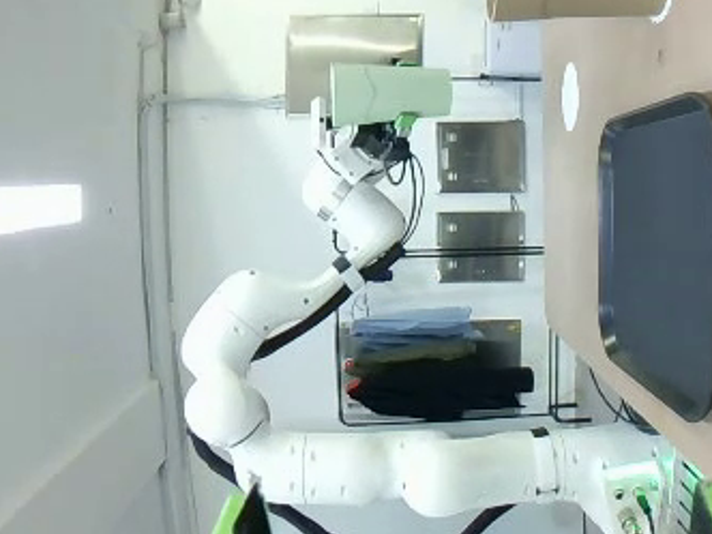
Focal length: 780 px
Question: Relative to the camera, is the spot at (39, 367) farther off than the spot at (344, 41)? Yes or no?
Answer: no

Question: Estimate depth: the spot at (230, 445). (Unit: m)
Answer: 1.11

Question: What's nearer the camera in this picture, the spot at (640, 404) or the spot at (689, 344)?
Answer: spot at (689, 344)

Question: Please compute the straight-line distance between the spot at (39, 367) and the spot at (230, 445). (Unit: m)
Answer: 2.11

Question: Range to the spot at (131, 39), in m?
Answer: 3.93

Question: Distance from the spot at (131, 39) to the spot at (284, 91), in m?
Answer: 0.96

